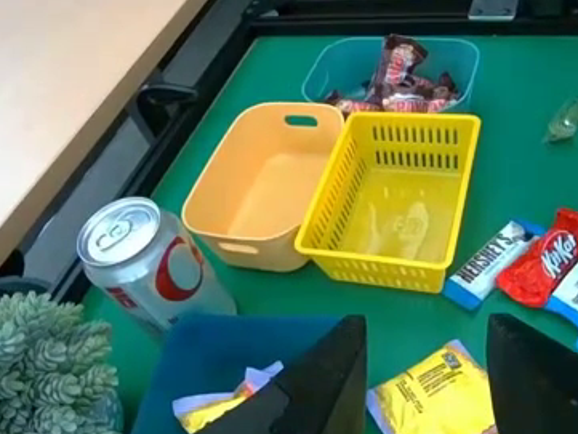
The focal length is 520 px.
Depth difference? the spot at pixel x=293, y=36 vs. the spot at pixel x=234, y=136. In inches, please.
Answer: Roughly 7.6 inches.
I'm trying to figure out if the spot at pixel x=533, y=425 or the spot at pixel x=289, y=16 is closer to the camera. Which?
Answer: The spot at pixel x=533, y=425.
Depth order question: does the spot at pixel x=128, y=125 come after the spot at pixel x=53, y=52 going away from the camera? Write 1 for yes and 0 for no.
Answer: 0
